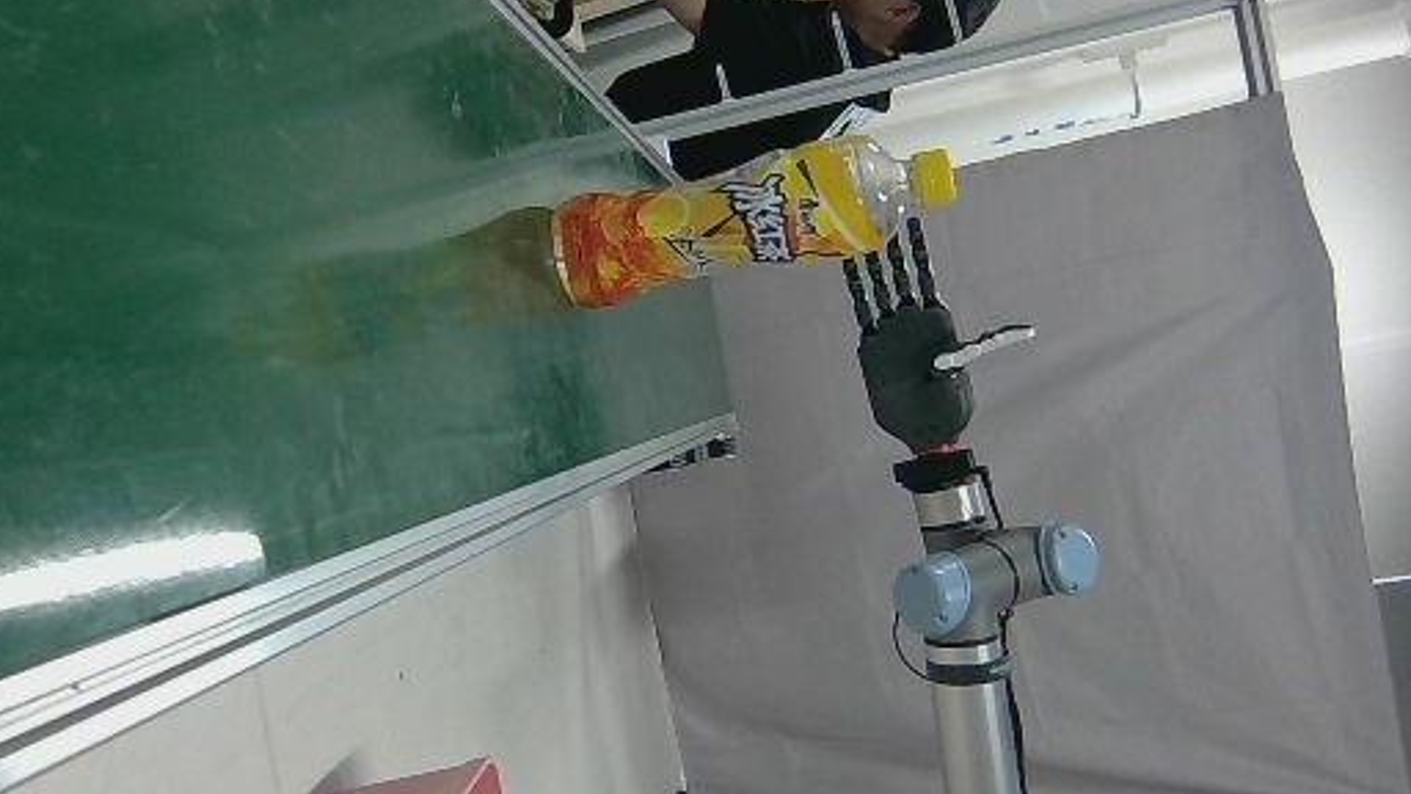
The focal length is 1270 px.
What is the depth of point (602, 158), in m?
0.91
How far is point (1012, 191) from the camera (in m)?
1.64
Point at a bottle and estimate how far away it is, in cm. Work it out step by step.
Pixel: (836, 194)
Edge pixels: (744, 166), (763, 261)
Size in the image = sqrt((763 - 744)^2 + (261 - 166)^2) = 97 px
Actual size ≈ 5.5 cm
Distance from the camera = focal length * actual size / size in the image = 1270 * 5.5 / 97 = 72.0 cm
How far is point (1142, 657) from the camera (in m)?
1.63
